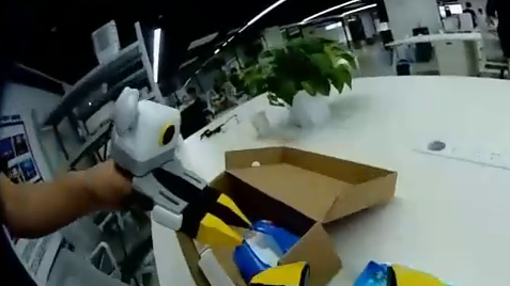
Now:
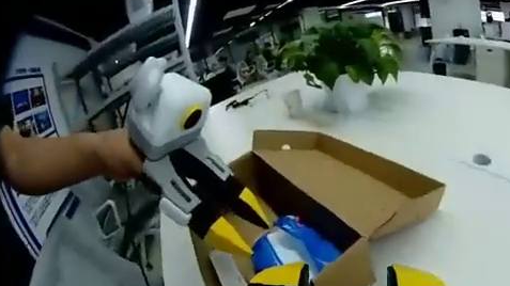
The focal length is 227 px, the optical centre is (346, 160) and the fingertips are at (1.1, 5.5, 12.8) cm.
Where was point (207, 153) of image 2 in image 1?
[184, 170]
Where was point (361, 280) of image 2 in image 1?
[331, 266]
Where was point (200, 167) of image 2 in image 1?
[180, 181]
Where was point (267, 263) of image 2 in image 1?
[248, 262]
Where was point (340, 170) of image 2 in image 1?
[309, 178]
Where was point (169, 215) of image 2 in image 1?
[161, 222]
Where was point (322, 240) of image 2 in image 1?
[290, 235]
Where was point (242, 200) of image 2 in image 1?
[220, 203]
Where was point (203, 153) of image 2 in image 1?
[180, 170]
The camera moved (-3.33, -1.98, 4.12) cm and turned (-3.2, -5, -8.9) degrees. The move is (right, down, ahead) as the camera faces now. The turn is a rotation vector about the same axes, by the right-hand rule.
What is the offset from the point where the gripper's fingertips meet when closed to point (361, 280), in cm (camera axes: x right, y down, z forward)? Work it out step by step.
Same point in image 1: (331, 266)
Lens distortion: too large to triangulate
Depth ~ 21.5 cm
Right of the camera ~ 1.7 cm
Down from the camera ~ 12.7 cm
Offset = (right, down, depth) - fingertips = (1.7, 12.7, 21.5) - (1.1, 5.5, 12.8) = (0.6, 7.2, 8.7) cm
Between the fingers? no
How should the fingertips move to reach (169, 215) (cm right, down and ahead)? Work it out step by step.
Same point in image 1: (161, 222)
Lens distortion: large, but it mostly cancels out here
Without the rotation = (161, 222) rotated by (3.2, 5, 8.9) degrees = (188, 180)
Shift in y = 180 - 215 = -35 px
Pixels from centre = 180 - 160 = 20 px
Depth = (focal length * move down - pixels from centre * move ahead) / shift = (227 * (-1.98) - 20 * 4.12) / (-35) = (-449.46 - 82.4) / (-35) = -531.86 / (-35) = 15.2 cm
Right of the camera ~ -15.7 cm
Down from the camera ~ 4.9 cm
Offset = (right, down, depth) - fingertips = (-15.7, 4.9, 15.2) - (1.1, 5.5, 12.8) = (-16.8, -0.6, 2.4) cm
Between the fingers? no
